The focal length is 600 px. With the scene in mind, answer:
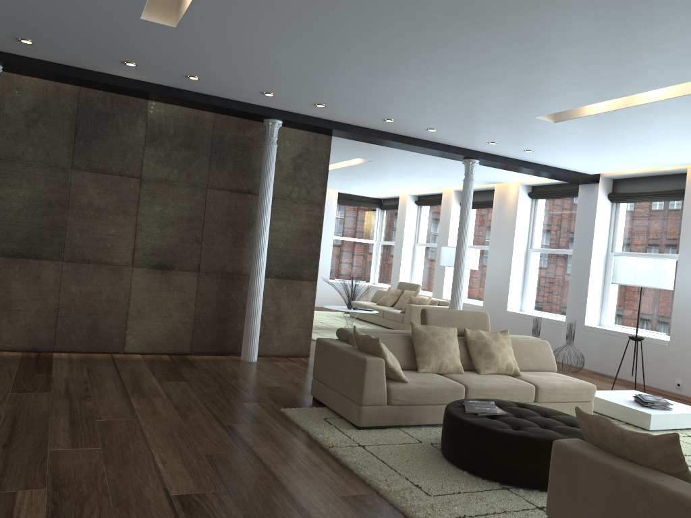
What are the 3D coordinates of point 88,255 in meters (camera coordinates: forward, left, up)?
(6.59, 2.84, 0.04)

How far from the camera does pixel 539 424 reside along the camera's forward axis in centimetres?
411

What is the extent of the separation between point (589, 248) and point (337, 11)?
675cm

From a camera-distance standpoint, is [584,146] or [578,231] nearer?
[584,146]

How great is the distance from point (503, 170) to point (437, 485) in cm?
686

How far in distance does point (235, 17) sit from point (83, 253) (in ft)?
11.5

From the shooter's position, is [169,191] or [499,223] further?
[499,223]

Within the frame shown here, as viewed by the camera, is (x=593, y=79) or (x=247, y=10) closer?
(x=247, y=10)

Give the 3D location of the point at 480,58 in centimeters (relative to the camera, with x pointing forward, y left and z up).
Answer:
(463, -105, 155)

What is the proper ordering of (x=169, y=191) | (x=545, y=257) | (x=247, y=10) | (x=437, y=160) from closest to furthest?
(x=247, y=10) < (x=169, y=191) < (x=437, y=160) < (x=545, y=257)

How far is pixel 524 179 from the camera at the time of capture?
10.3 meters

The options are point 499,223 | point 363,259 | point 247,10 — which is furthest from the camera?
point 363,259

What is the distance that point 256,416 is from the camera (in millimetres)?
4849

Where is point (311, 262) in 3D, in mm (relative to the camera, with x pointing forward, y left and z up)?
(7737, 441, -39)

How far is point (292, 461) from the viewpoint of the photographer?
3906 mm

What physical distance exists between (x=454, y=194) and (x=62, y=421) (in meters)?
9.89

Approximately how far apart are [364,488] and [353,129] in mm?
4878

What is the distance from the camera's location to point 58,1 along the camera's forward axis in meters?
4.34

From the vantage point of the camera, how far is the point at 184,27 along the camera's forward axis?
4.63 m

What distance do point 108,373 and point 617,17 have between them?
518 centimetres

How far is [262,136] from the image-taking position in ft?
24.2

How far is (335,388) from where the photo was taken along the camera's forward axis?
16.7 feet

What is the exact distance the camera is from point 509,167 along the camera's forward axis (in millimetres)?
8730
